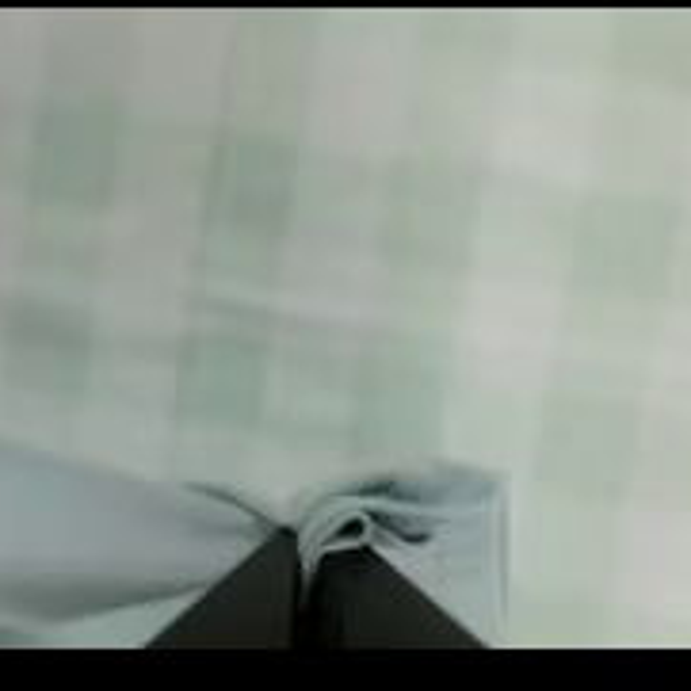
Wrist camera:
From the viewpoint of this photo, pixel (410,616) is one hundred forty-two millimetres away.
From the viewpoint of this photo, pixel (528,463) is three hundred seventy-six millimetres away.
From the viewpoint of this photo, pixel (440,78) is three hundred seventy-nine millimetres away.
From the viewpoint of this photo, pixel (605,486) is three hundred seventy-four millimetres away.
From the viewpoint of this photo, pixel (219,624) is one hundred thirty-seven millimetres away.
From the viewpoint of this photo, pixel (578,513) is three hundred seventy-four millimetres away.
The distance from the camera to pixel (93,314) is three hundred eighty-six millimetres.
